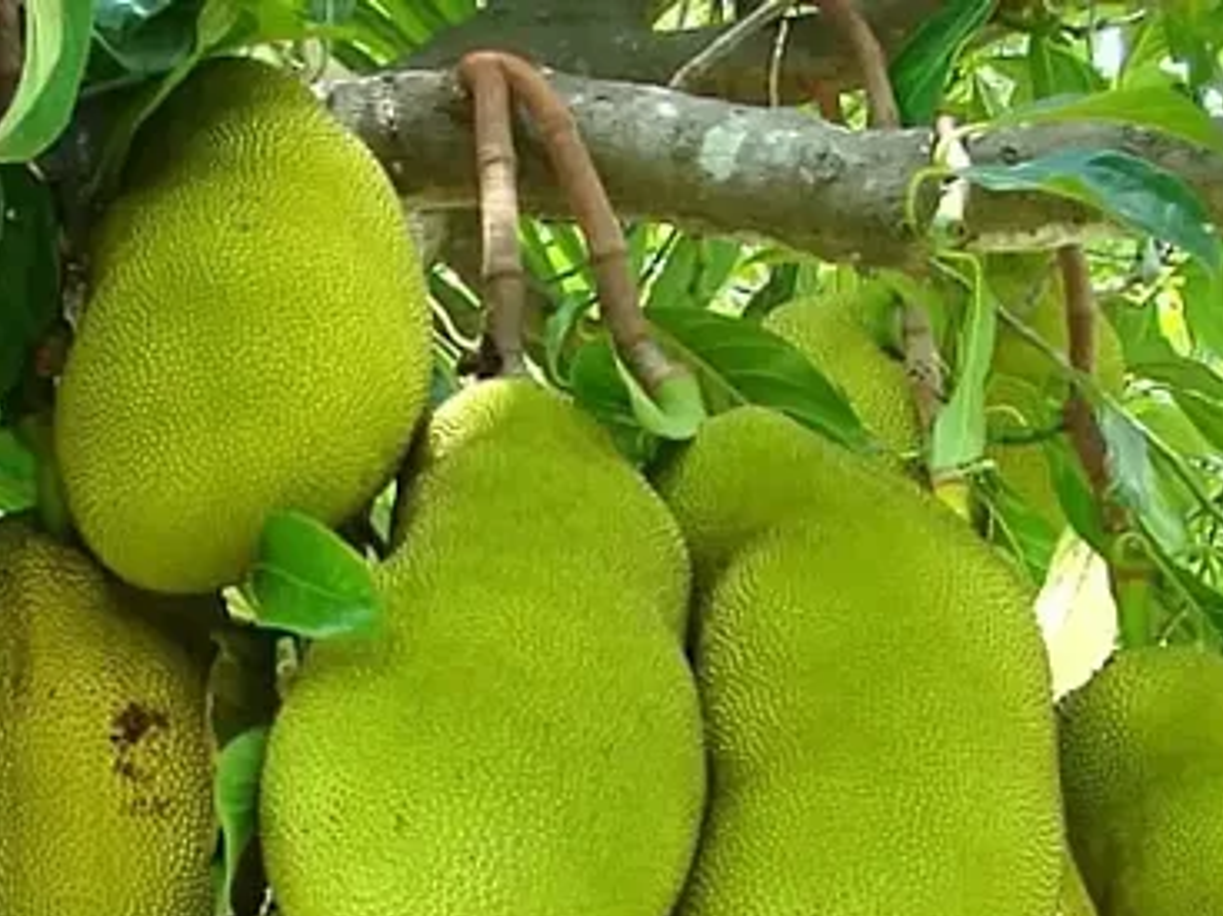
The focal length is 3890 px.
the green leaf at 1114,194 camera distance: 2.1 metres
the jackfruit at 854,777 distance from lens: 2.1 metres
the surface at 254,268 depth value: 2.2 metres
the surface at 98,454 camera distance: 2.1 metres
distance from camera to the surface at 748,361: 2.4 metres
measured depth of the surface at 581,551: 2.1 metres
